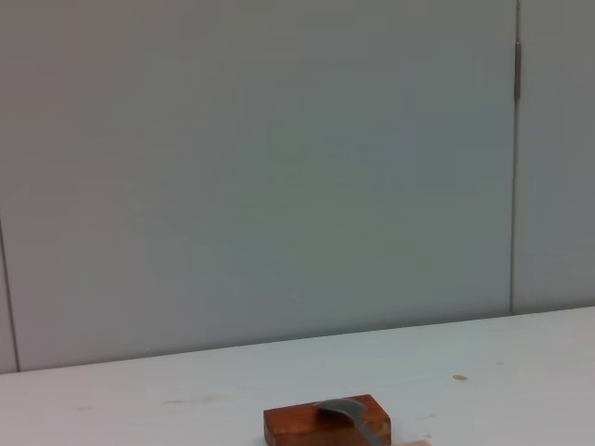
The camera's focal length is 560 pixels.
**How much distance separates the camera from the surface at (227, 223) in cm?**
44.6 centimeters

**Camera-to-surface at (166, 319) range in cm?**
45.4 centimeters

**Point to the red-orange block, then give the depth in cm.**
(327, 423), 31.2 centimeters

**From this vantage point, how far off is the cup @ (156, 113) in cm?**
I can't spot any cup.

